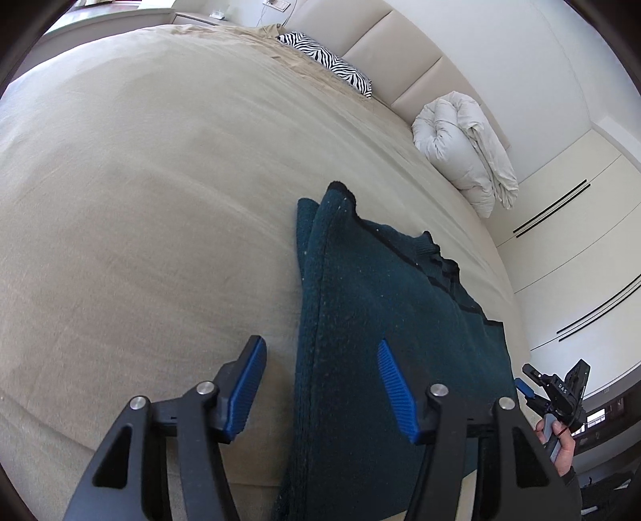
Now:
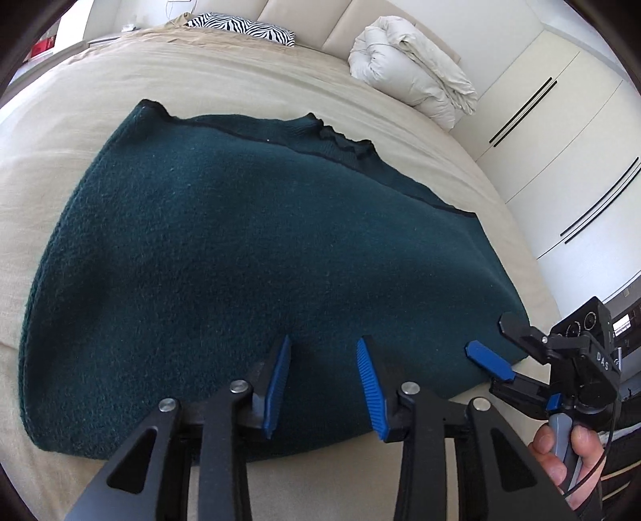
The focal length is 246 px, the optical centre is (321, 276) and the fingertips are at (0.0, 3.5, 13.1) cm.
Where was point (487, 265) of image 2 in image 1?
[504, 370]
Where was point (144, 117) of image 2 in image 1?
[348, 215]
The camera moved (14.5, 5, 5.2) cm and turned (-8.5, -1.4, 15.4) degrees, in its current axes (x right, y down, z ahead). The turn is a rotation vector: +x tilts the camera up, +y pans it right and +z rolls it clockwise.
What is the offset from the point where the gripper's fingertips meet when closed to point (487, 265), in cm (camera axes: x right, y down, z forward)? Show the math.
In image 1: (504, 370)
Lens distortion: too large to triangulate
Estimated depth ≈ 26.7 cm
Right of the camera ≈ 21.6 cm
Down from the camera ≈ -1.4 cm
From the fingertips = (right, down, depth) − fingertips = (21.6, -1.4, 26.7) − (0.0, 3.5, 13.1) = (21.6, -4.9, 13.6) cm
Between the fingers? no
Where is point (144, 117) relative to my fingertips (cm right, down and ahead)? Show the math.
In image 1: (348, 215)
Lens distortion: too large to triangulate
Estimated depth ≈ 12.5 cm
Right of the camera ≈ -14.0 cm
Down from the camera ≈ -12.6 cm
From the fingertips = (right, down, depth) − fingertips = (-14.0, -12.6, 12.5) − (0.0, 3.5, 13.1) = (-14.0, -16.1, -0.6) cm
Between the fingers? no
